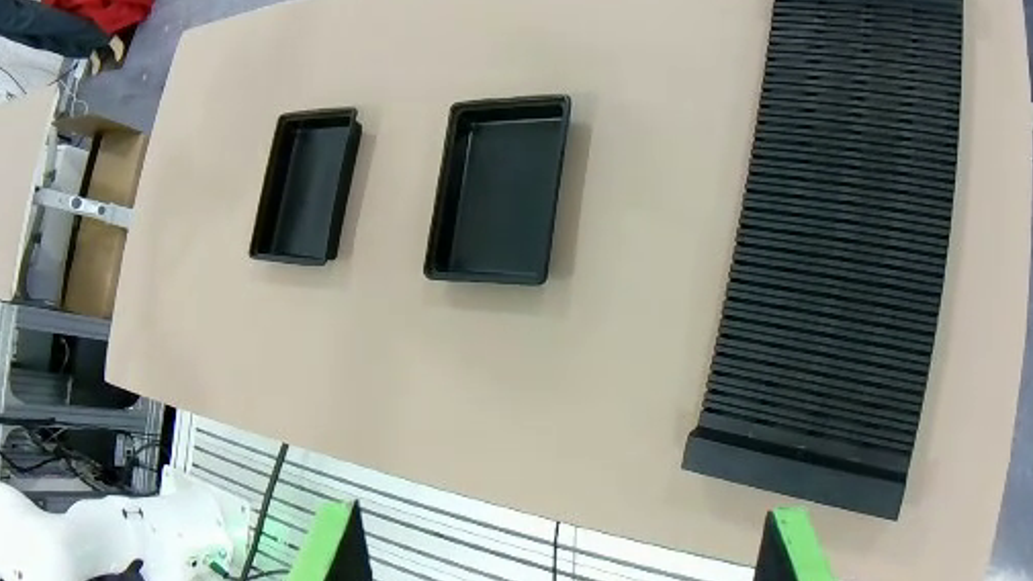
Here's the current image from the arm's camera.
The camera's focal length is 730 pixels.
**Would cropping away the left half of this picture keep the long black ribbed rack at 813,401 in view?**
Yes.

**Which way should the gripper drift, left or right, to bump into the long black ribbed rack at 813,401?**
Right.

